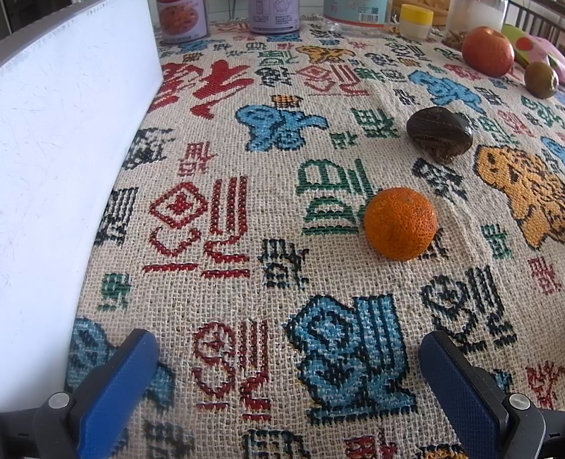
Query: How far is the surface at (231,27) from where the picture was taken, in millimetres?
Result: 369
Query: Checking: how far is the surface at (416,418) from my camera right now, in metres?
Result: 0.091
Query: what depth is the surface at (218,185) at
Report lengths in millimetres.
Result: 165
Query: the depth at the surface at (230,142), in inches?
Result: 7.5
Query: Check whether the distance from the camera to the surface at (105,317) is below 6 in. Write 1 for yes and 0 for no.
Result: 1
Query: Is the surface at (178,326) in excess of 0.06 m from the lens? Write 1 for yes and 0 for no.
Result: 1
